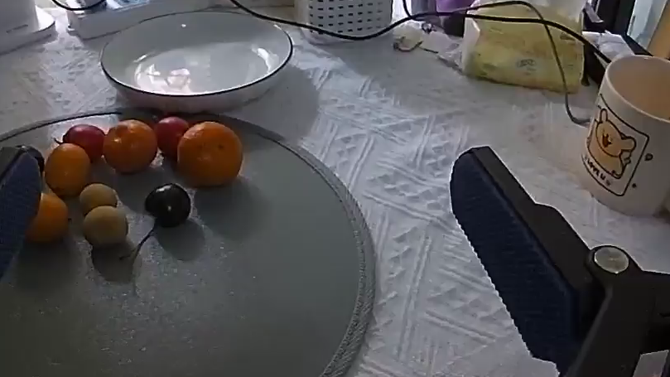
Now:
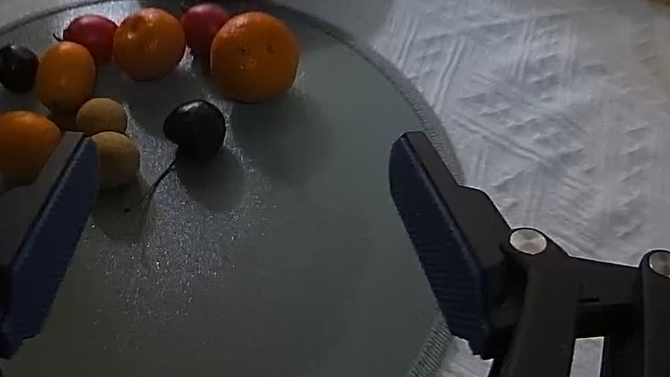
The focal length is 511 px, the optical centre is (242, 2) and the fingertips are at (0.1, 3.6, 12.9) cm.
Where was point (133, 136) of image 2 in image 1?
[122, 211]
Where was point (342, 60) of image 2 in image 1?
[277, 156]
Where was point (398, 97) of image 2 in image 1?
[320, 180]
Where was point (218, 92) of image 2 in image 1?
[183, 181]
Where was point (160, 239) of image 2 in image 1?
[145, 281]
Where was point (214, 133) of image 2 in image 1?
[182, 207]
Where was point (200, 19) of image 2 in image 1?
[168, 128]
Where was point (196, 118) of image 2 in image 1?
[168, 197]
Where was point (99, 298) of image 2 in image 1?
[102, 321]
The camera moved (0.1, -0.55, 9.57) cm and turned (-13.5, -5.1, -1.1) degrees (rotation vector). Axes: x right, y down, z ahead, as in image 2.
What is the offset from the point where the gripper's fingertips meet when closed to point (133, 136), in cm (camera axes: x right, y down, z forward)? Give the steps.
In image 1: (122, 211)
Lens distortion: too large to triangulate
Estimated depth ≈ 24.3 cm
Right of the camera ≈ -5.4 cm
Down from the camera ≈ 6.6 cm
From the fingertips = (right, down, depth) - fingertips = (-5.4, 6.6, 24.3) - (0.1, 3.6, 12.9) = (-5.5, 3.0, 11.4) cm
Between the fingers? no
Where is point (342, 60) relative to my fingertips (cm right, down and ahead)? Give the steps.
In image 1: (277, 156)
Lens distortion: too large to triangulate
Estimated depth ≈ 28.2 cm
Right of the camera = (x - centre x) * depth / focal length = (342 - 242) * 28.2 / 511 = 5.5 cm
Down from the camera = (y - centre y) * depth / focal length = (60 - 2) * 28.2 / 511 = 3.2 cm
From the fingertips = (right, down, depth) - fingertips = (5.5, 3.2, 28.2) - (0.1, 3.6, 12.9) = (5.4, -0.4, 15.3) cm
Between the fingers? no
